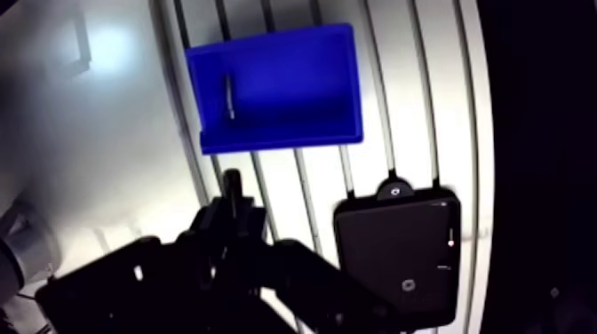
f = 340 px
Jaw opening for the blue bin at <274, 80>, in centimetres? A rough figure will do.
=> 10 centimetres
